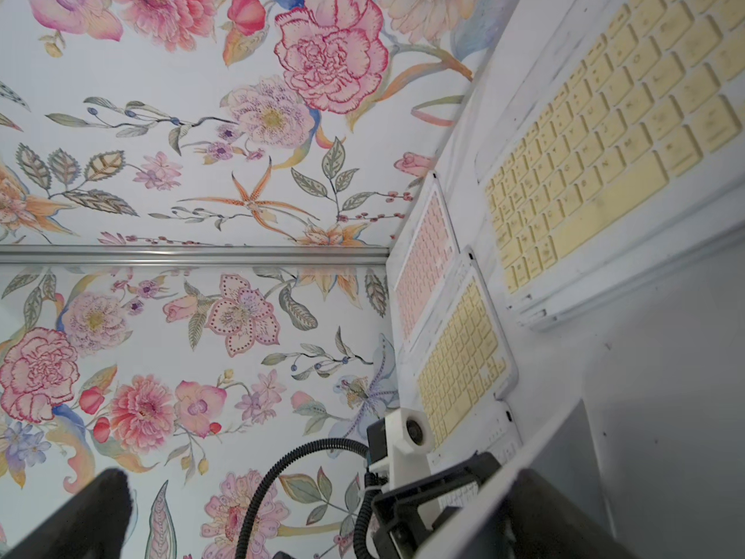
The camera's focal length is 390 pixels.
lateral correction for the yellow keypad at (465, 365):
Right
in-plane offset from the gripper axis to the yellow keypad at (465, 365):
6.3in to the right / 7.3in down
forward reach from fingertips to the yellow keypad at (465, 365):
10.9in
